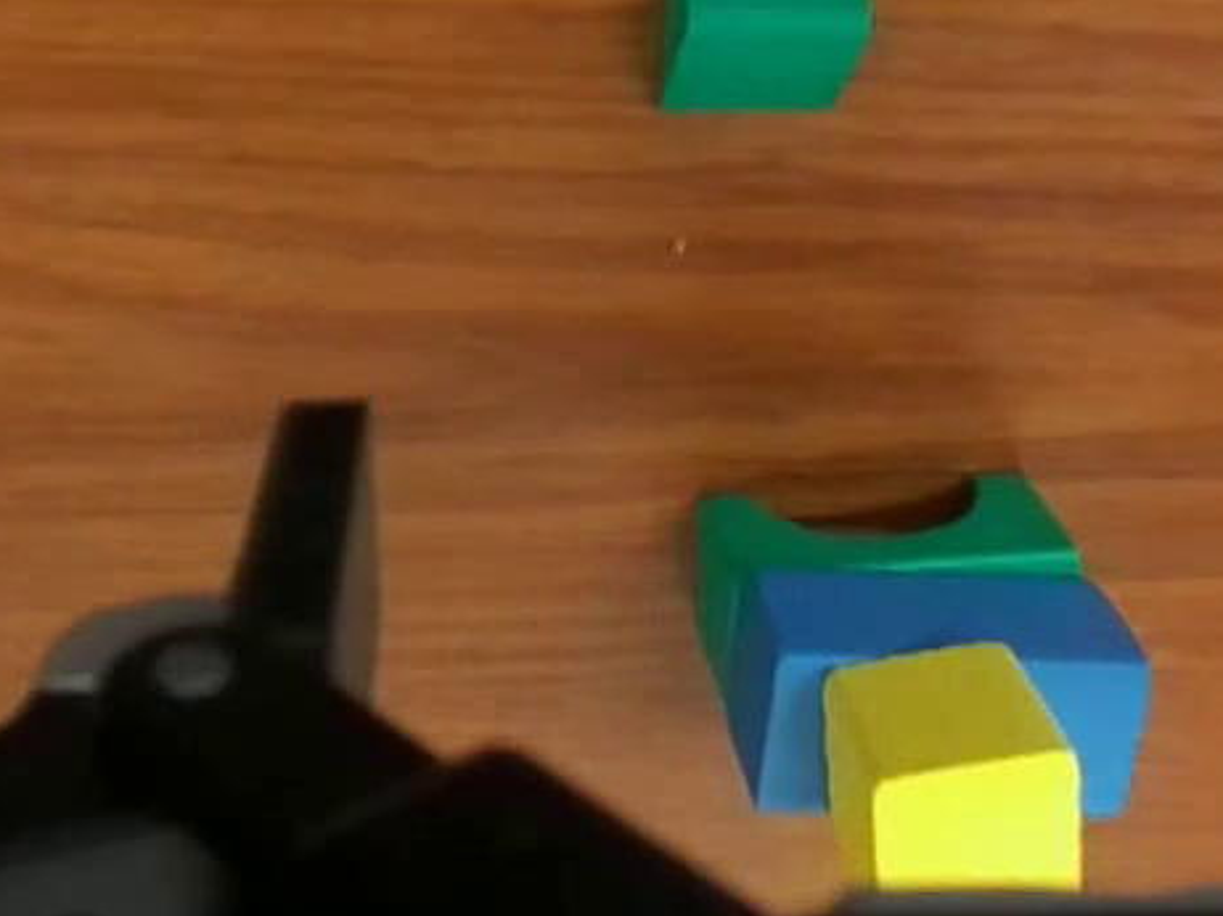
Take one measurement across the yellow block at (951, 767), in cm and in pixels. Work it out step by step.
Real size ≈ 3.7 cm
Endpoints: (827, 767), (1078, 767)
Apparent size = 1078 − 827 = 251 px
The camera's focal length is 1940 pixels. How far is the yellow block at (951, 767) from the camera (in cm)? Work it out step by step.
Depth = focal length × real size / apparent size = 1940 × 3.7 / 251 = 28.6 cm
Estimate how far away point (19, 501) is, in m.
0.345
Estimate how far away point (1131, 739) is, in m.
0.315
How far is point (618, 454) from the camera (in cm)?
35.4
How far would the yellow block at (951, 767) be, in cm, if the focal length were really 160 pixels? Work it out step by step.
Depth = focal length × real size / apparent size = 160 × 3.7 / 251 = 2.4 cm
